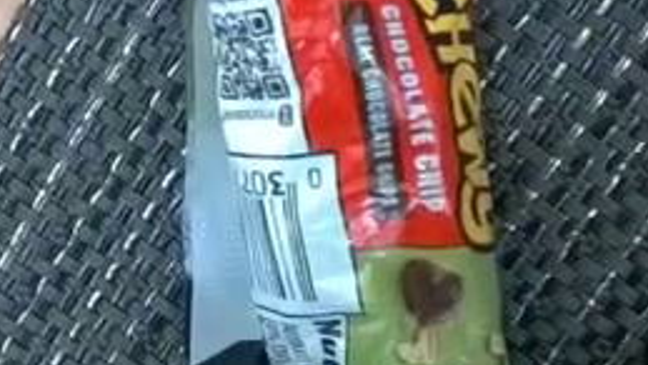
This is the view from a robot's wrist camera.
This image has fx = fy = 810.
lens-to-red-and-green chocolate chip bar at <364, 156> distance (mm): 92
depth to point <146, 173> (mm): 115
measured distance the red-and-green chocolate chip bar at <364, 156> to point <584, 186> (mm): 32
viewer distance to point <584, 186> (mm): 104
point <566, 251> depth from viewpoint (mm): 105
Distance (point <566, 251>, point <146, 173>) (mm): 58
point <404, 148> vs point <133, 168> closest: point <404, 148>
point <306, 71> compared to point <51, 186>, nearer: point <306, 71>
